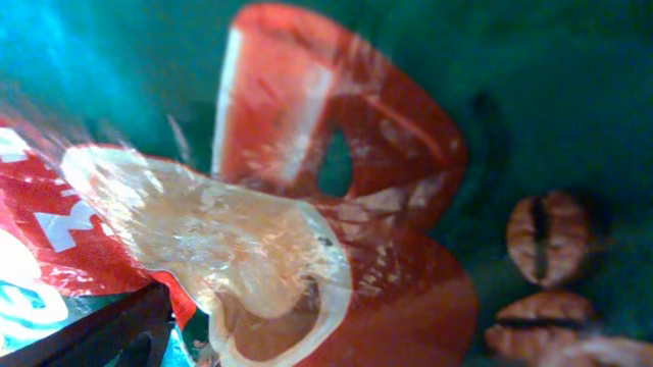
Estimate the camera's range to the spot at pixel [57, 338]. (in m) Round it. 0.06 metres.
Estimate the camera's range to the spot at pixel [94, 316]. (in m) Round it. 0.07 metres.
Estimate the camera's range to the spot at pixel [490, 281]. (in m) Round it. 0.07 metres.
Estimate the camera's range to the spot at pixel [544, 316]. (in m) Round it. 0.07 metres.
